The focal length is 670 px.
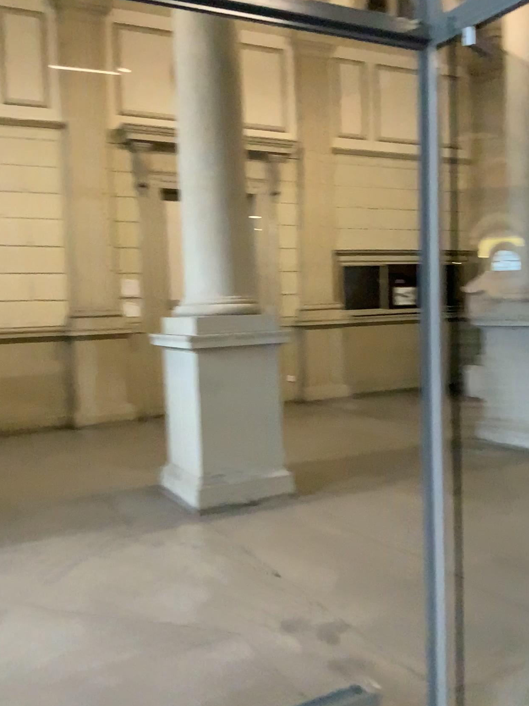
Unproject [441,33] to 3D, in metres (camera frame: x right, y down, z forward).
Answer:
(0.53, -0.95, 2.03)

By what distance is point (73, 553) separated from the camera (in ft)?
13.7

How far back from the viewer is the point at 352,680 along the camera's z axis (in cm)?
271

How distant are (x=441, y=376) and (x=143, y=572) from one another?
248 centimetres

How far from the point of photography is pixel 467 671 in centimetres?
273

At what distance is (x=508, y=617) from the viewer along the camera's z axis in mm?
3203

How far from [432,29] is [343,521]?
3.35 meters

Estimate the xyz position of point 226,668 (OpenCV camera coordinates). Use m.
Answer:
(-0.16, 1.33, 2.83)

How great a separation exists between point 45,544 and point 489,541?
111 inches

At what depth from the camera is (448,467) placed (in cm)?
215

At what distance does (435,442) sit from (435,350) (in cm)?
31

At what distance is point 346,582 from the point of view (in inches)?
144

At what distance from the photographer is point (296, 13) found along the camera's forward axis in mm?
1879

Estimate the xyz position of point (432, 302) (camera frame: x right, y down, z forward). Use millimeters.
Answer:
(505, -150, 2039)

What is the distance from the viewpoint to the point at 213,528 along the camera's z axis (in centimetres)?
462

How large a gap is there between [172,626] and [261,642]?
46 cm

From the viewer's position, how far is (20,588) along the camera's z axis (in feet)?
12.1
